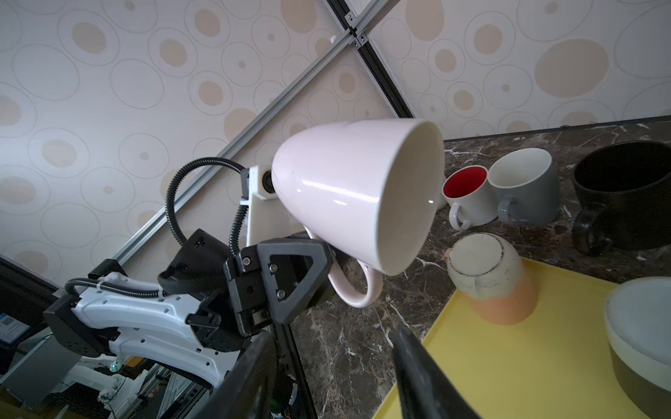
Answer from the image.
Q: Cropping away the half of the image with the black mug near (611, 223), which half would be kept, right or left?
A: Left.
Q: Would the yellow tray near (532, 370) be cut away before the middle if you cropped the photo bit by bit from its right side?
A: Yes.
